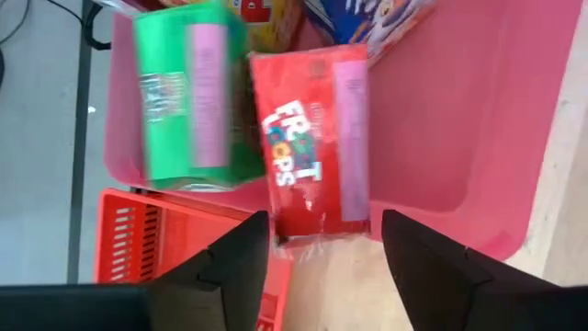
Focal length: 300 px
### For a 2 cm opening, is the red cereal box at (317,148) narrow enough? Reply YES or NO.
NO

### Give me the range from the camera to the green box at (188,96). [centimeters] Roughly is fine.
10 cm, roughly.

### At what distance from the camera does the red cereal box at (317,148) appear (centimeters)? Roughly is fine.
The red cereal box at (317,148) sits about 10 cm away.

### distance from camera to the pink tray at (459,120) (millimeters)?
Around 197 mm.

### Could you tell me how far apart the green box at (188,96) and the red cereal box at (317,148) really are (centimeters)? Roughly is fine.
It's about 5 cm.

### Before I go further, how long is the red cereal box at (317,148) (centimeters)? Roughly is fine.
It measures roughly 6 cm.

